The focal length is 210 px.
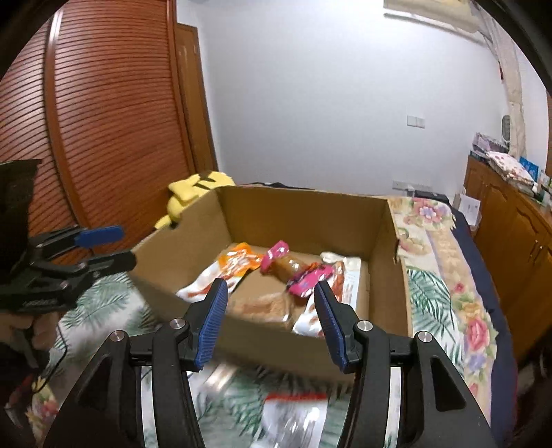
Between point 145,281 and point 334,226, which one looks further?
point 334,226

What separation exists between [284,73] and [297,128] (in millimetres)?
501

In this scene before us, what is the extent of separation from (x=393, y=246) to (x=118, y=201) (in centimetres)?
90.1

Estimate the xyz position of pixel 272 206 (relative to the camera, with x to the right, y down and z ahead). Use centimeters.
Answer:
(0.5, -3.8, 36.0)

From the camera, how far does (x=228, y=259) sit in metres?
0.36

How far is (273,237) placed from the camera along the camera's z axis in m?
0.39

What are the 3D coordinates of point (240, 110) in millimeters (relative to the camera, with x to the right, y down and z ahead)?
(-266, -1083, 1704)

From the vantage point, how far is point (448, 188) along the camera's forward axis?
4.480ft

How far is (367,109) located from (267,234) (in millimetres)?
1546

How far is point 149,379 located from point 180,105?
1.13 metres

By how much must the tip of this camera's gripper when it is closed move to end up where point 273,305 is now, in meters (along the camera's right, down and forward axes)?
(0.003, 0.067, 0.149)

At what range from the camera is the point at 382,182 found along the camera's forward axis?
1.63 meters

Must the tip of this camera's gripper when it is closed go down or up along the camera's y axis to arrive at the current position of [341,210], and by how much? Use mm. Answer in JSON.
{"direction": "up", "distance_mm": 66}

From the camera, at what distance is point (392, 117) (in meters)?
1.30

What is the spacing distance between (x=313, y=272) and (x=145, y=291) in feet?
0.74

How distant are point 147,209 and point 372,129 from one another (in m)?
1.65

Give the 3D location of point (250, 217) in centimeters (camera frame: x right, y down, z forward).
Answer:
(-3.5, -2.2, 38.8)

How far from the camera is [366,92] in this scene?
1.27 m

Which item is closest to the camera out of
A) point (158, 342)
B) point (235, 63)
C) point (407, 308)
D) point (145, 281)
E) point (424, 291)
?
point (158, 342)

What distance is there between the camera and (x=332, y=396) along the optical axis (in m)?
0.17

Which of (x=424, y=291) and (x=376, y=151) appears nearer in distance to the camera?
(x=424, y=291)

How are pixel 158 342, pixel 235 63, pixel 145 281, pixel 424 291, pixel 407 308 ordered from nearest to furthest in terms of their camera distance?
1. pixel 158 342
2. pixel 407 308
3. pixel 145 281
4. pixel 424 291
5. pixel 235 63

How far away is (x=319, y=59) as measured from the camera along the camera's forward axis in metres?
1.23

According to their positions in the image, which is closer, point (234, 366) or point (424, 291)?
point (234, 366)

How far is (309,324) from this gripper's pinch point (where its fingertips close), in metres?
0.14

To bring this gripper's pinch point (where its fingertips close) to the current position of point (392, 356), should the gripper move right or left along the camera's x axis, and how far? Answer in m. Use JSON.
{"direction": "right", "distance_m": 0.047}

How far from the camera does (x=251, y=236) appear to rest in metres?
0.41
